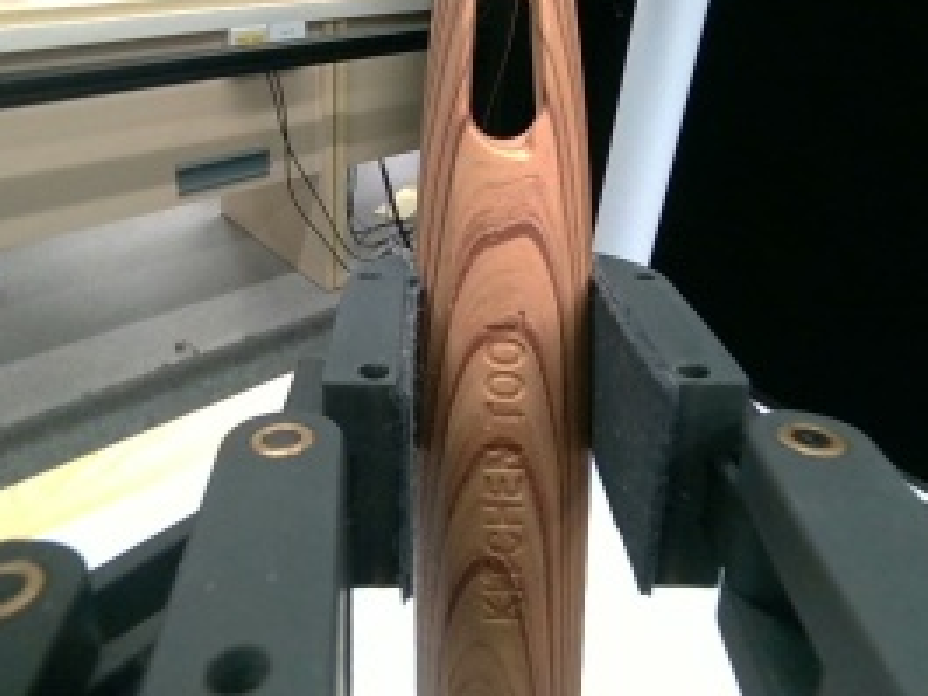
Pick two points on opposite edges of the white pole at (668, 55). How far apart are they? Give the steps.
Physical size ≈ 2.1 cm
Edge pixels: (630, 47), (695, 62)
Size in the image = √((695 − 630)² + (62 − 47)²) = 67 px
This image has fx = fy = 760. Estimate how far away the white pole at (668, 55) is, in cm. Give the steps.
Distance = focal length × physical size ÷ size in the image = 760 × 2.1 ÷ 67 = 23.8 cm
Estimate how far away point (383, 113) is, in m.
1.707
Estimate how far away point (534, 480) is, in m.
0.094
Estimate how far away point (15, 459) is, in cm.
129.5
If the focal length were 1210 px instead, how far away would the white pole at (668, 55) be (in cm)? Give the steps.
Distance = focal length × physical size ÷ size in the image = 1210 × 2.1 ÷ 67 = 37.9 cm
